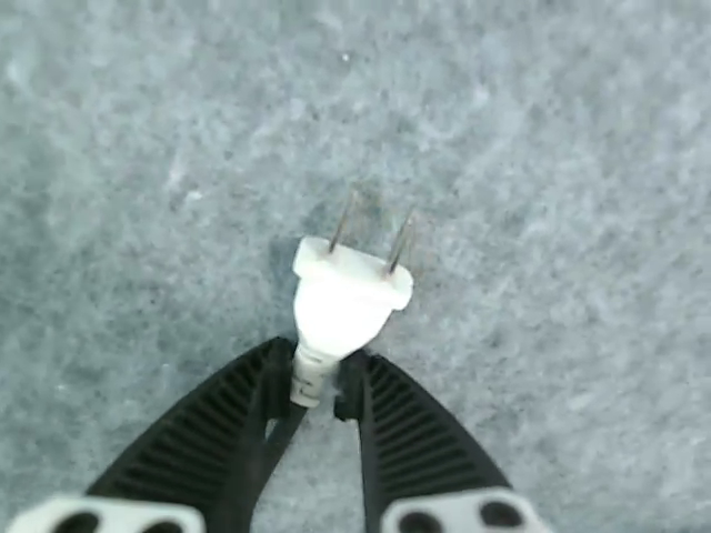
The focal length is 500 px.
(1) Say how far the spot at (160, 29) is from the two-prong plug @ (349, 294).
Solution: Around 6.7 cm.
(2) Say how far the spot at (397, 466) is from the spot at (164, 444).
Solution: Around 4.1 cm.
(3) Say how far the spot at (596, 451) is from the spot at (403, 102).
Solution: Around 11.9 cm.
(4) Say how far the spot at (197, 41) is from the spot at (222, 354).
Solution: Around 8.1 cm.
